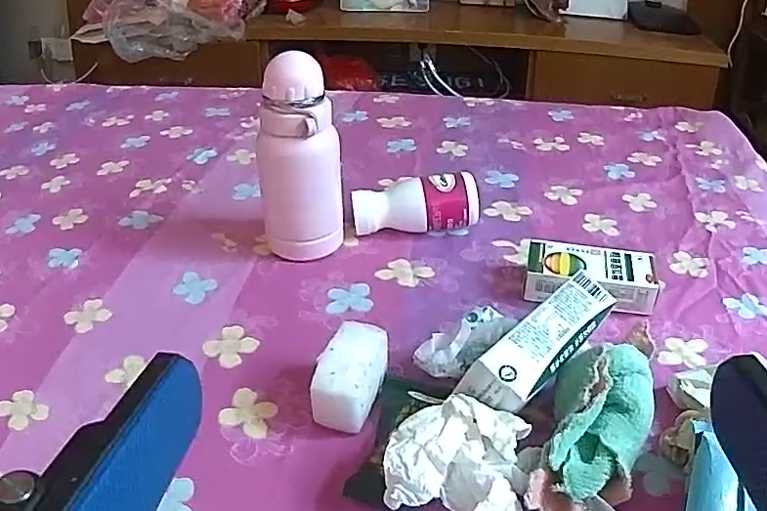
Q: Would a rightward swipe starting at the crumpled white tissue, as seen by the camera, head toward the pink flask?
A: No.
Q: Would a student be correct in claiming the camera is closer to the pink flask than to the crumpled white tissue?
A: No.
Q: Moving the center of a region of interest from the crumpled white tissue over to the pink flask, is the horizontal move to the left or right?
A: Left.
